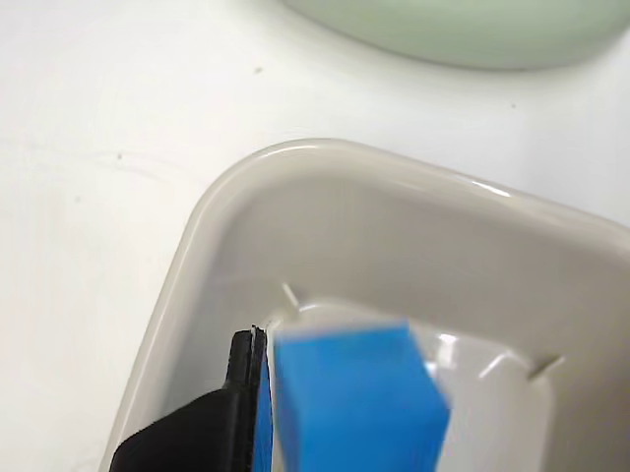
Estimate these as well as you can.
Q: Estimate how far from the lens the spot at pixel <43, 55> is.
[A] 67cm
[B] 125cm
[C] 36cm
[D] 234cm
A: C
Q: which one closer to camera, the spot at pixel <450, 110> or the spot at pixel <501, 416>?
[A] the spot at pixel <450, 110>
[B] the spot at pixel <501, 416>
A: B
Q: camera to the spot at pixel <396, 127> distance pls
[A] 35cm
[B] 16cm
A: A
